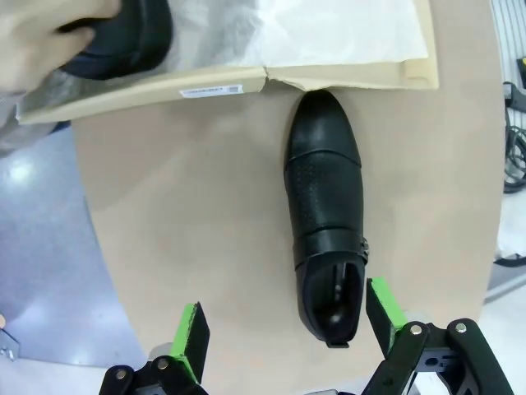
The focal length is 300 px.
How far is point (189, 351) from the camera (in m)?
0.101
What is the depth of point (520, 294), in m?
1.684
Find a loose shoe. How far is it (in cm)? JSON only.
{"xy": [324, 198], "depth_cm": 28.9}
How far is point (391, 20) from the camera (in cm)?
26.9
